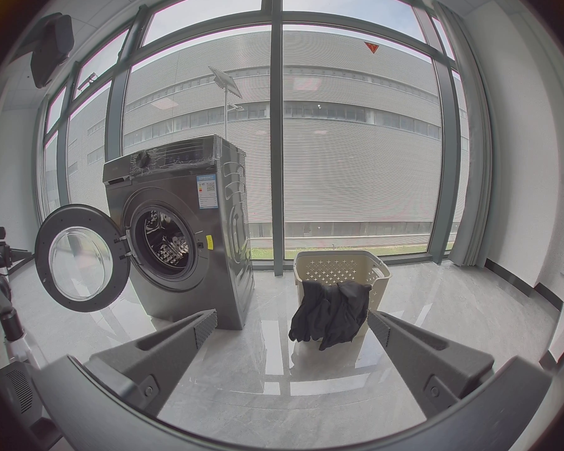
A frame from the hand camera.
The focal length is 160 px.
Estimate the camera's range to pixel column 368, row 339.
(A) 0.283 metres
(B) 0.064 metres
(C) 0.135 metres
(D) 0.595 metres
D
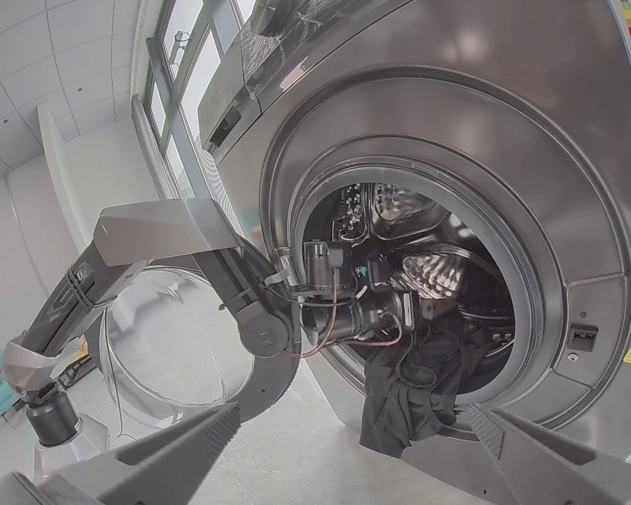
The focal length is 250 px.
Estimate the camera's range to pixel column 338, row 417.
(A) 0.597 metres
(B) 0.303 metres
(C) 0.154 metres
A
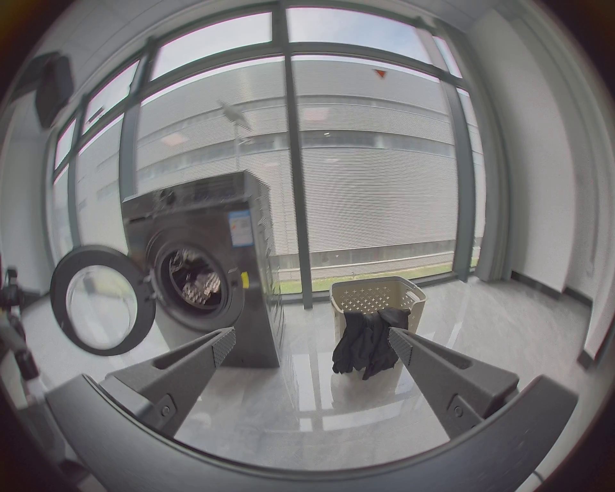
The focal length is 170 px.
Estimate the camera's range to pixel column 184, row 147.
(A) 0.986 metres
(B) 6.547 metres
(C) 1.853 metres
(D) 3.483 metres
A
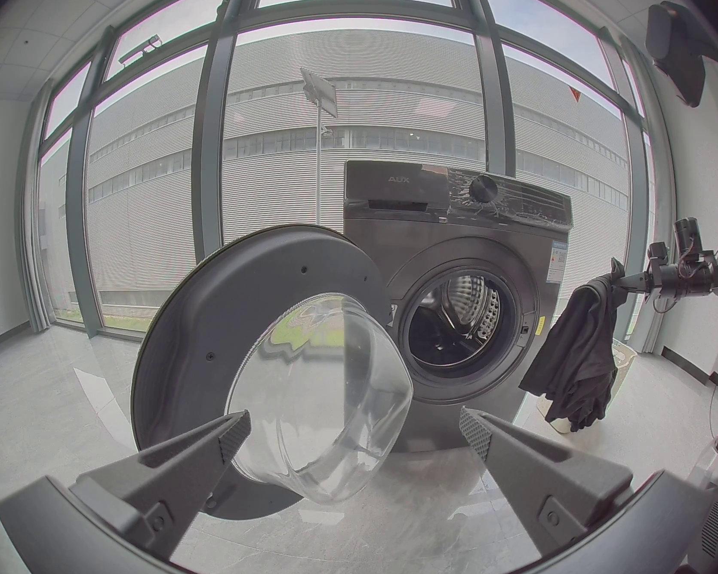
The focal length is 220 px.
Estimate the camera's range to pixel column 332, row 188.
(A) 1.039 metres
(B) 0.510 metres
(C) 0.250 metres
A
